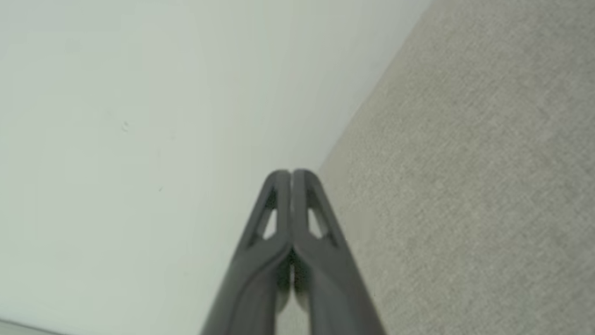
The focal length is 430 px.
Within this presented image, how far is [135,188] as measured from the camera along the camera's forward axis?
0.768m

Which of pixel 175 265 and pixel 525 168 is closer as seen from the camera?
pixel 525 168

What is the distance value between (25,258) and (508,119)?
0.956m

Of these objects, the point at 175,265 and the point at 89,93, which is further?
the point at 175,265

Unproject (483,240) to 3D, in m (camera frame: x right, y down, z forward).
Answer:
(0.092, 0.036, 0.215)

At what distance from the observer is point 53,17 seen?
0.591 metres

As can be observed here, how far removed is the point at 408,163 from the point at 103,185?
2.077 ft

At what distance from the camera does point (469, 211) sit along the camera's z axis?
0.753 feet

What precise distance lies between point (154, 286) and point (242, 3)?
63.7 cm

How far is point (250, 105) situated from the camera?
677 mm

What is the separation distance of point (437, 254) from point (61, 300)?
96.8 centimetres

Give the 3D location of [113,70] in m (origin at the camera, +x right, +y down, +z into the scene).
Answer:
(-0.281, -0.148, 0.640)

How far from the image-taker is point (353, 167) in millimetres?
392

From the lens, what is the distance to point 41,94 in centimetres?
66.0

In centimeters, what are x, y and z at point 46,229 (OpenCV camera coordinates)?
(-49.2, 12.2, 82.3)

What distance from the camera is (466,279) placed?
21.6cm

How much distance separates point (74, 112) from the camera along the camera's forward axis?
0.679 m

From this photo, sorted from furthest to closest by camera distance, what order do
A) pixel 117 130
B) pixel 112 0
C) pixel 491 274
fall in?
pixel 117 130 → pixel 112 0 → pixel 491 274

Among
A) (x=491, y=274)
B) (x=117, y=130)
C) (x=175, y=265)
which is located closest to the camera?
(x=491, y=274)

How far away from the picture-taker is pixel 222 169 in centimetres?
74.8

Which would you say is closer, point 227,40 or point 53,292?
point 227,40

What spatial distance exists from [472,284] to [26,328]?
1.130m

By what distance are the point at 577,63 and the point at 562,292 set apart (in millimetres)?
106
